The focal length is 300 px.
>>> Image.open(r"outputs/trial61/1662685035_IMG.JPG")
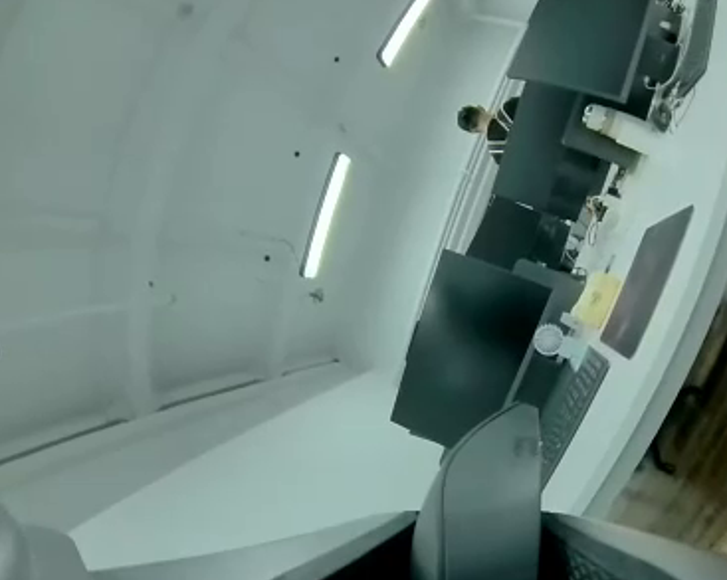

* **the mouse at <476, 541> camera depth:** 2.1 inches.
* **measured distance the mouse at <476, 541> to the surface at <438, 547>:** 0.4 inches.
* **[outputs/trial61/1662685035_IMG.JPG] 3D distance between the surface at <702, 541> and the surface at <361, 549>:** 52.1 inches.
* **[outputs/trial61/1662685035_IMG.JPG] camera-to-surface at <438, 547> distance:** 2.1 inches.
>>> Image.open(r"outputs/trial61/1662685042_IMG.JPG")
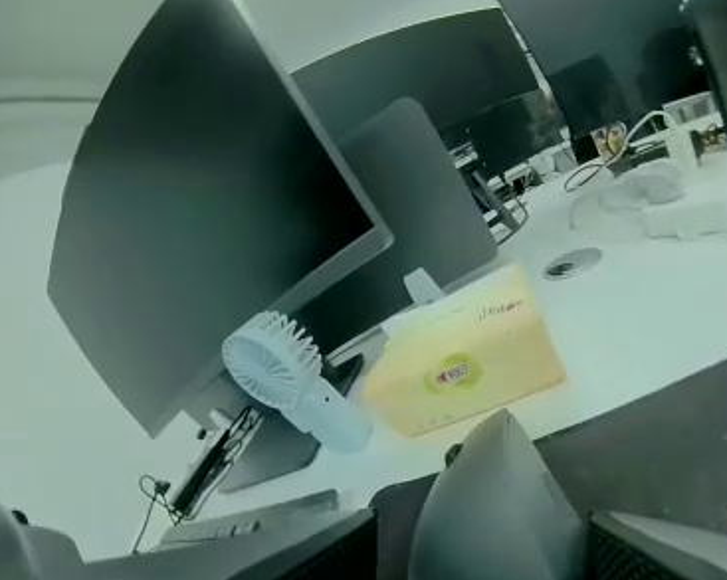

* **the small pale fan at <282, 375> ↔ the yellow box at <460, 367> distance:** 4.9 inches.
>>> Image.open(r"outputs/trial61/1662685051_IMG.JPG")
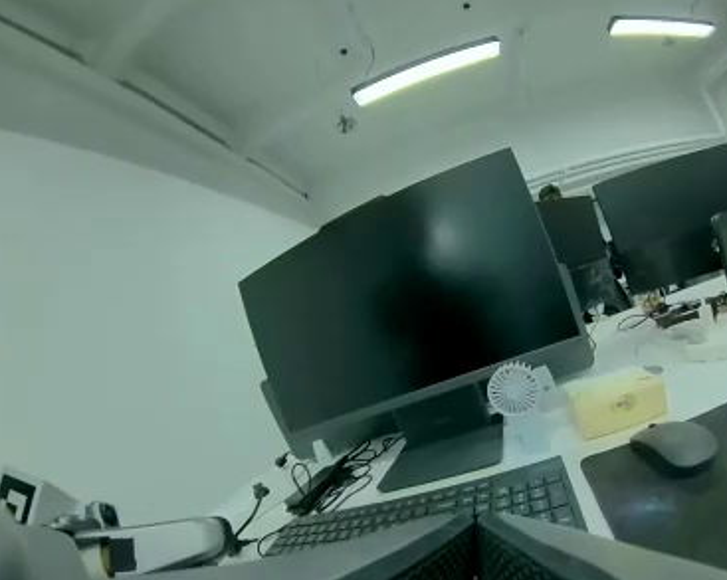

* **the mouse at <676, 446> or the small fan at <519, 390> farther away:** The small fan.
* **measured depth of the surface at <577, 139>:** 105.6 inches.
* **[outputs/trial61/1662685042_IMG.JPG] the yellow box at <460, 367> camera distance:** 6.1 inches.
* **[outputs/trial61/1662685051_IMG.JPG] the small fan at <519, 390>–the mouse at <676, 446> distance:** 7.6 inches.
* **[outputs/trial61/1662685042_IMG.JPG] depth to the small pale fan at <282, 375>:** 8.3 inches.
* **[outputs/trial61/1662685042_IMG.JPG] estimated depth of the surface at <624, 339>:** 5.1 inches.
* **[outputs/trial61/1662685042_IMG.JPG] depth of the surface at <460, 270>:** 15.7 inches.
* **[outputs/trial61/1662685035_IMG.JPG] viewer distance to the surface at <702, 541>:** 12.5 inches.
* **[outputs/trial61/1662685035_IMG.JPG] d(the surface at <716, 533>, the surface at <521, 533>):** 49.5 inches.
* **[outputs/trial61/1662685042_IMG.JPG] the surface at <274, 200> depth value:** 9.4 inches.
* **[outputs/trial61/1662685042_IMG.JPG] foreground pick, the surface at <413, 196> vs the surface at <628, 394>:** The surface at <628, 394>.
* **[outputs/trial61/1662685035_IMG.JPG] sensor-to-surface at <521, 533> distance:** 2.0 inches.
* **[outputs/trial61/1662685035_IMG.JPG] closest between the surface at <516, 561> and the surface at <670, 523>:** The surface at <516, 561>.
